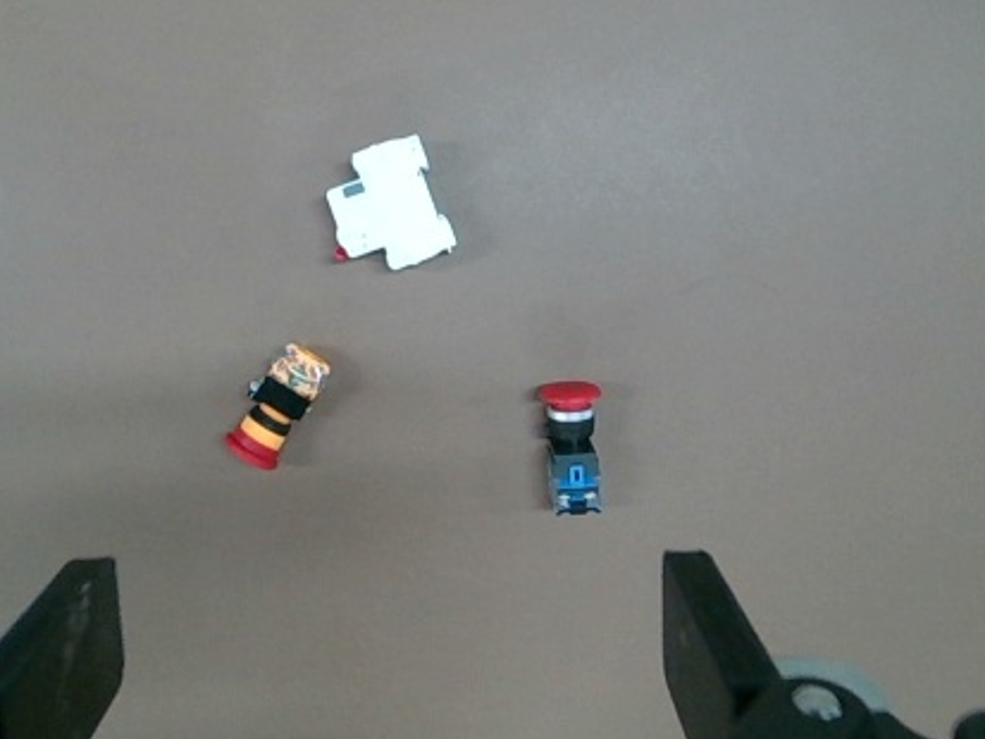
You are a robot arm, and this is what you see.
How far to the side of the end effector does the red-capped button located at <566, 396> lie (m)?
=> right: 0.086 metres
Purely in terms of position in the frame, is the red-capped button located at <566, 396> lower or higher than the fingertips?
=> higher
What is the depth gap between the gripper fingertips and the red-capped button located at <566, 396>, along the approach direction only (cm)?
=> approximately 40.1 centimetres
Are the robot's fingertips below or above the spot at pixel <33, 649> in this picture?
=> above
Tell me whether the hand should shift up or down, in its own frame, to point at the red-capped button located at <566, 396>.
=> down
